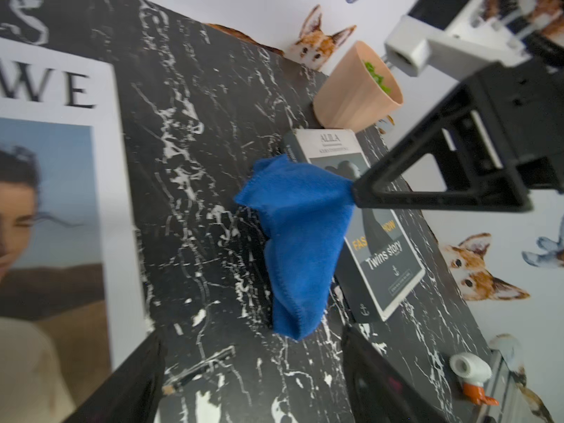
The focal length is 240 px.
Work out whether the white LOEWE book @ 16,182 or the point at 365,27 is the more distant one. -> point at 365,27
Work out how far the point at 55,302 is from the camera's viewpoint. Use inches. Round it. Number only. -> 6
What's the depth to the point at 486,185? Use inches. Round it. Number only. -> 6
